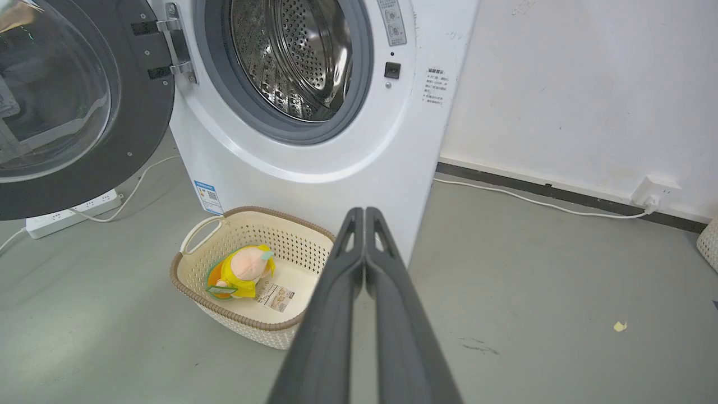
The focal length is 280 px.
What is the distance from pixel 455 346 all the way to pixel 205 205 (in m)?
0.741

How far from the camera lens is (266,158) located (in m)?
0.611

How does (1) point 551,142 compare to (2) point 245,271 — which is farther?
(1) point 551,142

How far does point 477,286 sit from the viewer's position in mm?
692

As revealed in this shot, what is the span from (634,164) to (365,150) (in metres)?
0.897

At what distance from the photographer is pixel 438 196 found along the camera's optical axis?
97.2 centimetres

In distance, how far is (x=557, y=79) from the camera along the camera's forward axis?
768mm

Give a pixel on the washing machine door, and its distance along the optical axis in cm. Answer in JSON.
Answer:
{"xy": [141, 113], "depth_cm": 50.2}

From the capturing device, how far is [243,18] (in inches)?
21.73

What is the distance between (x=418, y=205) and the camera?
1.705 ft

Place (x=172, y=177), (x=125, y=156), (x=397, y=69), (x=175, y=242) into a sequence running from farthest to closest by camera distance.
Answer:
(x=172, y=177) → (x=175, y=242) → (x=125, y=156) → (x=397, y=69)

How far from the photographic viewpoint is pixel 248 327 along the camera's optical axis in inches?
18.61

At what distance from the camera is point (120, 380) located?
0.494 metres

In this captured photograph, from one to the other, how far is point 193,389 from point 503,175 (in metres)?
1.058

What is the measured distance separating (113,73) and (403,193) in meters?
0.535

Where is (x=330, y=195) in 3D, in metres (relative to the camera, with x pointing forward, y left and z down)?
(0.585, 0.057, -0.008)

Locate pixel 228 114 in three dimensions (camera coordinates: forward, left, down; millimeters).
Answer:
(581, 272, -179)

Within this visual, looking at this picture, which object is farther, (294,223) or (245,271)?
(294,223)
